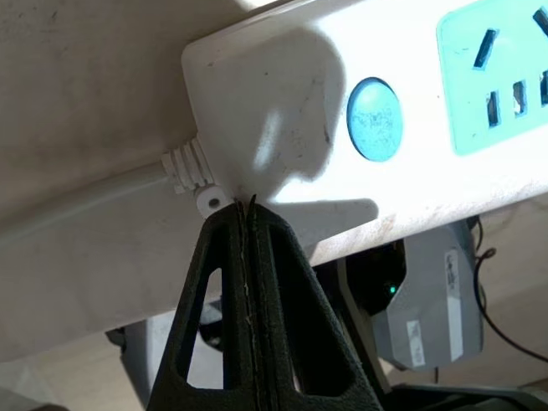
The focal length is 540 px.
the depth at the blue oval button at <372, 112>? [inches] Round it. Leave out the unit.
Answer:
5
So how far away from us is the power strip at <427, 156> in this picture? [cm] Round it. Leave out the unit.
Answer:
13
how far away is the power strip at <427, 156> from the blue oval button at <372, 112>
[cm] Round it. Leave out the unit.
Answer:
2
